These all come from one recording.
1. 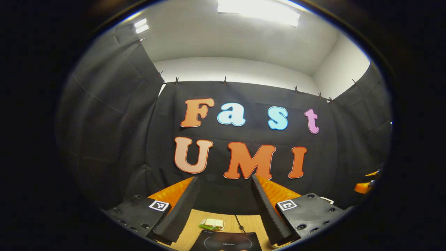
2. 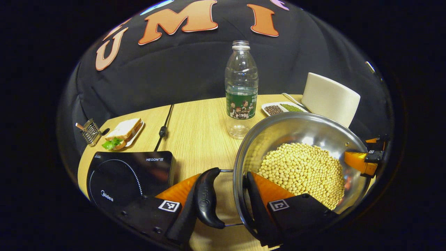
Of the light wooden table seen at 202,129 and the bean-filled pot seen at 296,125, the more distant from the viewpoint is the light wooden table.
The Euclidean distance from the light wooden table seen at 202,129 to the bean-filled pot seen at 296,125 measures 227 mm.
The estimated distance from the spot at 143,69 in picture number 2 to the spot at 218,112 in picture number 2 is 434 mm.
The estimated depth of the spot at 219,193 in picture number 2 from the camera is 152 mm.
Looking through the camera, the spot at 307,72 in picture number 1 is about 1785 mm away.
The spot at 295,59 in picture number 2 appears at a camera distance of 367 mm.
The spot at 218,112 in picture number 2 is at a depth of 360 mm.
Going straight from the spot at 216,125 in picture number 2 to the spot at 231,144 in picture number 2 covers 84 mm.
